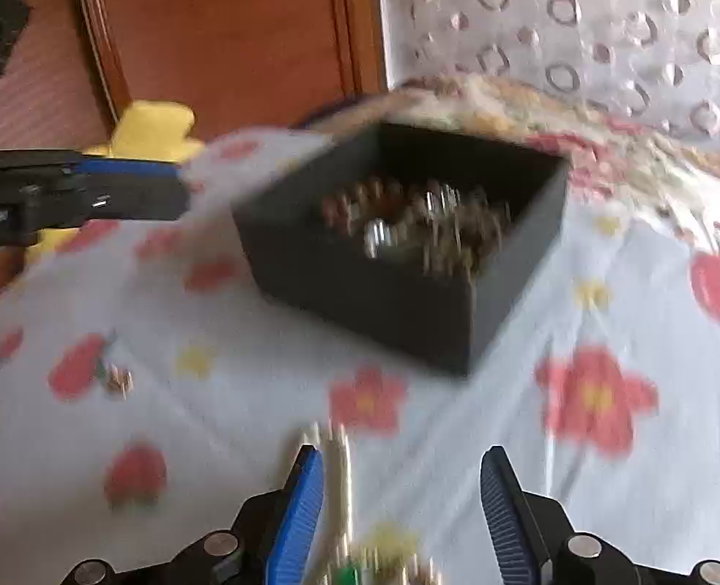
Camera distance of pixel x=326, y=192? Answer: About 25.9 cm
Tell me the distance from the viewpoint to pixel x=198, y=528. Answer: About 14.9 cm
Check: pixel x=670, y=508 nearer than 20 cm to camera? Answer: Yes
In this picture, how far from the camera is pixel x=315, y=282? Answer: About 20.2 cm
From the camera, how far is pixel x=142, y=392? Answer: About 20.7 cm
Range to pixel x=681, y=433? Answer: About 14.5 cm
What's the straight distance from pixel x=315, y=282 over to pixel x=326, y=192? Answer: About 7.8 cm
